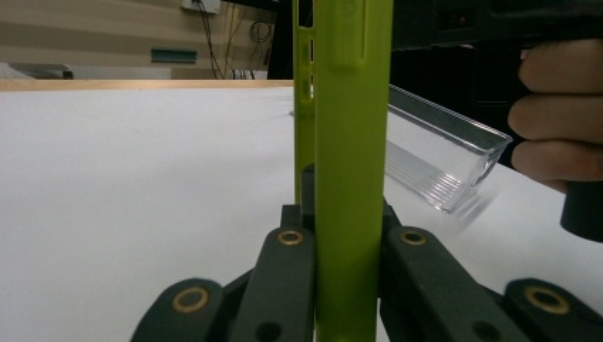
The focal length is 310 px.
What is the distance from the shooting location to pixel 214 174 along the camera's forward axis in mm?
264

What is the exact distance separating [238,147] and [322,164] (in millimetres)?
258

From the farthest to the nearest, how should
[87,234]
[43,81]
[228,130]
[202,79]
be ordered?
[202,79], [43,81], [228,130], [87,234]

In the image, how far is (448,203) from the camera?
309 mm

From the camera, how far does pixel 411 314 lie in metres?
0.064

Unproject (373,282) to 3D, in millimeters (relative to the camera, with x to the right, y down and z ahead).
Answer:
(18, 27, 75)

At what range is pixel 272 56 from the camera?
147.0 cm

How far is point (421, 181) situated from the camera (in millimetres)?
335

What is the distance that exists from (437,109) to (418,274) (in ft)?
1.180

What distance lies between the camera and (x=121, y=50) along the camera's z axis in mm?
1267

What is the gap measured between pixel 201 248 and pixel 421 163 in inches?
9.70

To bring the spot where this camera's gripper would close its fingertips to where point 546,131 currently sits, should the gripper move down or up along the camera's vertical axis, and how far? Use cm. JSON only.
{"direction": "up", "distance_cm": 2.3}

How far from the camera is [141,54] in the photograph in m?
1.330

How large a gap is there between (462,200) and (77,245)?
0.330 m

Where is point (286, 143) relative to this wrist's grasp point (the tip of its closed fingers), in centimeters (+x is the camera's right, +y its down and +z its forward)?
(-2.7, -3.8, 24.1)

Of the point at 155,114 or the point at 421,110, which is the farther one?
the point at 421,110

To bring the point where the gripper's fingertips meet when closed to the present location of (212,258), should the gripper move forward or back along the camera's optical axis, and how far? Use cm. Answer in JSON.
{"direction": "forward", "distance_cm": 7.3}

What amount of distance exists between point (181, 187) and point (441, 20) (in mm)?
202

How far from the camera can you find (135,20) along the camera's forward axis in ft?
4.070

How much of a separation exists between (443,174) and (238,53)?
1538mm

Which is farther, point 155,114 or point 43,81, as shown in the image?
point 43,81

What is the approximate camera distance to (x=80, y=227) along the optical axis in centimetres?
18.2

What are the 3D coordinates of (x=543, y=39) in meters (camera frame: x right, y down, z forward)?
(0.104, -0.056, 0.131)

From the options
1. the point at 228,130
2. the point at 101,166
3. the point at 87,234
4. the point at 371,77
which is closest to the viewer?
the point at 371,77

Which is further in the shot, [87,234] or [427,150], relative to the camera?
[427,150]

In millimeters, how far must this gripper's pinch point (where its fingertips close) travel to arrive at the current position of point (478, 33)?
92

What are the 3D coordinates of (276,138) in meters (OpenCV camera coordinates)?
(-0.028, -0.036, 0.356)
